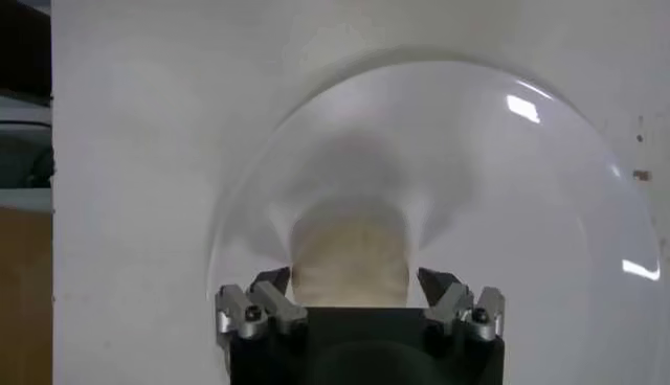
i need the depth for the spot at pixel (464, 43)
The spot at pixel (464, 43) sits about 264 millimetres away.

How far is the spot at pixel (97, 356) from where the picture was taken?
Looks like 234 millimetres.

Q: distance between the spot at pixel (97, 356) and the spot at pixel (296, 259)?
Roughly 152 millimetres.

